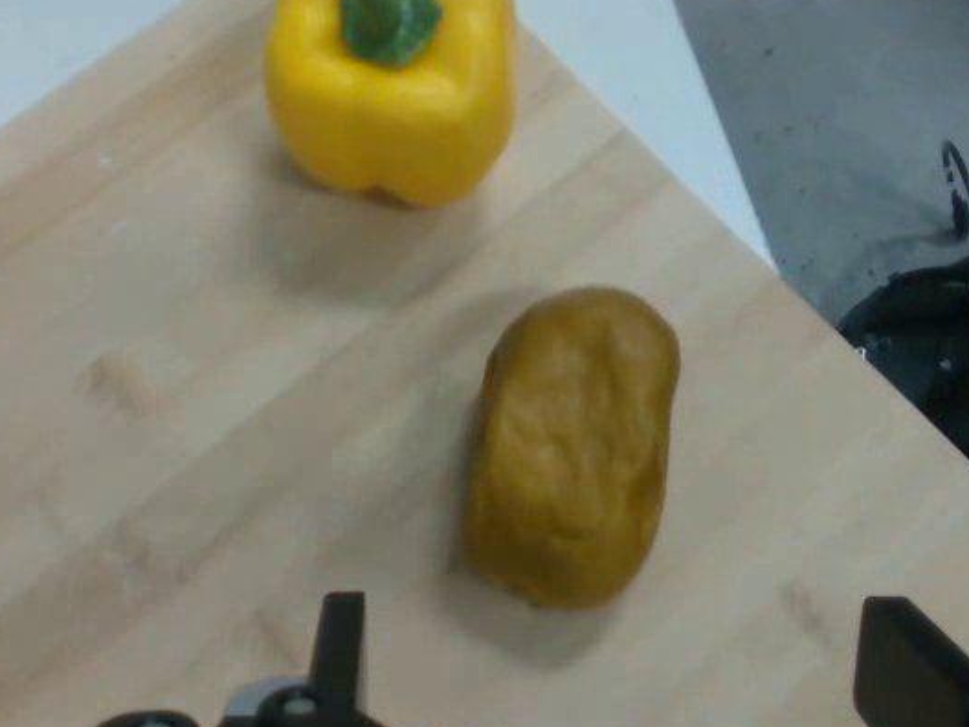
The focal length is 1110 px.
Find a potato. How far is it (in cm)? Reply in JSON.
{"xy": [580, 373], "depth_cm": 30.1}
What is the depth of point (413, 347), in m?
0.356
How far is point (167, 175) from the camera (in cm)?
37.7
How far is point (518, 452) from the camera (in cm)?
29.5
